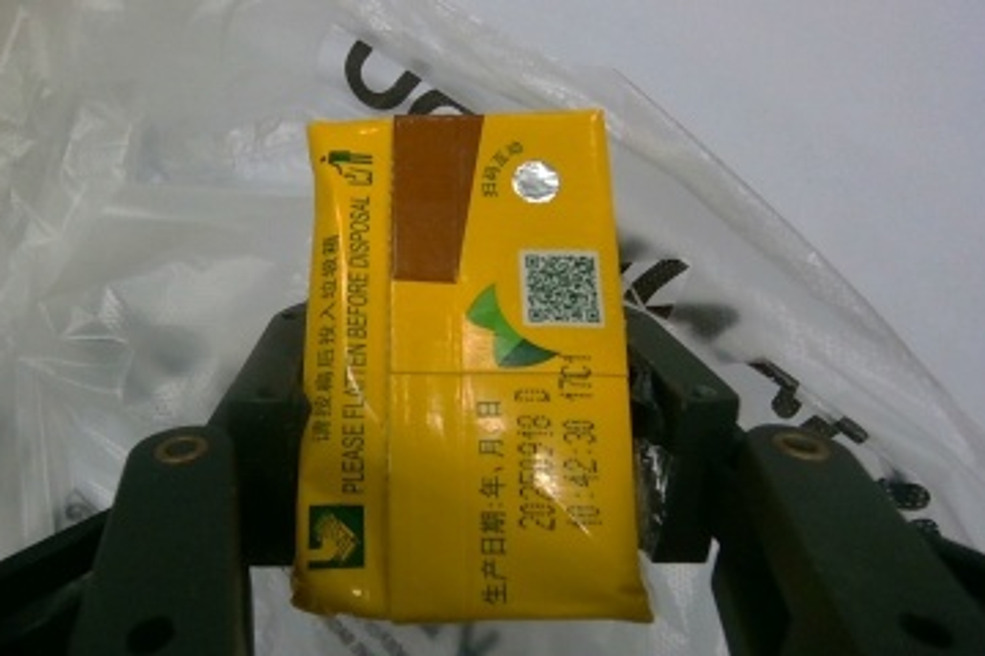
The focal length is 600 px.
<question>I'd like the real length of the yellow carton at pixel (x=466, y=466), please. In metres, please. No need to be exact.</question>
<answer>0.07 m.</answer>
<question>What's the yellow carton at pixel (x=466, y=466)'s width, in metres? No need to be exact.</question>
<answer>0.04 m.</answer>
